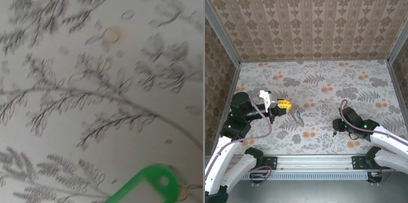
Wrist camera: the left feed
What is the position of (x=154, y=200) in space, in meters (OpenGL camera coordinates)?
(0.026, -0.050, -0.161)

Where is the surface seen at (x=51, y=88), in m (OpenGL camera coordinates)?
(-0.029, 0.007, -0.182)

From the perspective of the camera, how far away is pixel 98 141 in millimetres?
172

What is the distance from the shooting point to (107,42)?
0.180m

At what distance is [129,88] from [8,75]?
0.072 meters

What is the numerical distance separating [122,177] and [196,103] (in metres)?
0.053

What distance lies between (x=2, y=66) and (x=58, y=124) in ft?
0.166

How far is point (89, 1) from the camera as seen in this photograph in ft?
0.608

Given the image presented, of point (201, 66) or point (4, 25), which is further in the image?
point (4, 25)

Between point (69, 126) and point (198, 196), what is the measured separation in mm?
74

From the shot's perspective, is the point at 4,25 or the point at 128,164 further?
the point at 4,25

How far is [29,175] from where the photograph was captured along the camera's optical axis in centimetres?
17.6

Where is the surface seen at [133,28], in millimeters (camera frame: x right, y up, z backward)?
(17, 39, -178)

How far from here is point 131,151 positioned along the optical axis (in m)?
0.168

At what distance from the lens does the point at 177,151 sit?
0.538 ft

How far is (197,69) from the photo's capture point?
0.169 metres

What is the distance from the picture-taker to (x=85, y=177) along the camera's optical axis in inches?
6.70

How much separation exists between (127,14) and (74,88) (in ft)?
0.162

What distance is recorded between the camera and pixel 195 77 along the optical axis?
16.8cm

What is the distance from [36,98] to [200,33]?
0.308 feet
